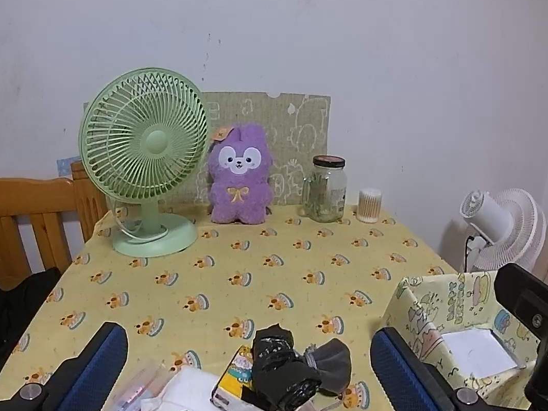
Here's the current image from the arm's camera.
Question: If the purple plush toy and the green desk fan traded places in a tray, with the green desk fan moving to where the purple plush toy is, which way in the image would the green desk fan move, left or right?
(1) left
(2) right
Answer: (2) right

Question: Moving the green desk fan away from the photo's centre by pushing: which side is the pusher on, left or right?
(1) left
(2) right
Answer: (2) right

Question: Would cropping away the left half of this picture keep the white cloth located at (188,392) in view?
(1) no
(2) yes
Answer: (1) no

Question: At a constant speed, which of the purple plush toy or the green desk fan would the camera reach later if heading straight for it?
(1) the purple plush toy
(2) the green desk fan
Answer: (1) the purple plush toy

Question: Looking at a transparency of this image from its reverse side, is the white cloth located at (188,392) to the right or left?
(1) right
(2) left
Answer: (1) right

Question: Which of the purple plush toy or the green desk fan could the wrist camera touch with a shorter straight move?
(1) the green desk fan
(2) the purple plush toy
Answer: (1) the green desk fan

